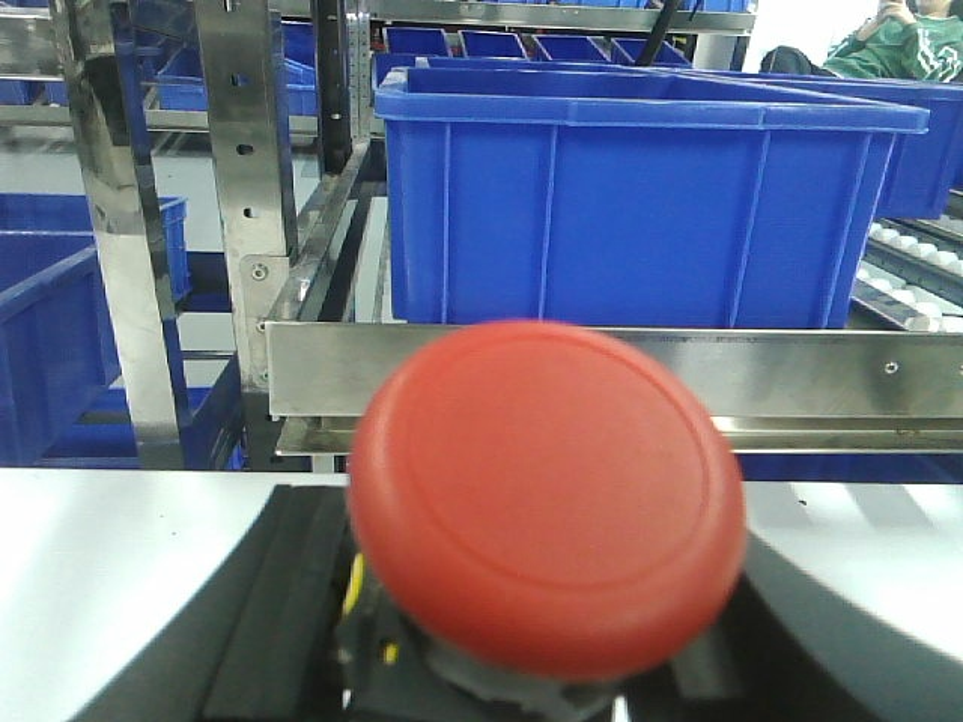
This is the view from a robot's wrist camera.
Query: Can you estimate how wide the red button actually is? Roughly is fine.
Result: 44 millimeters
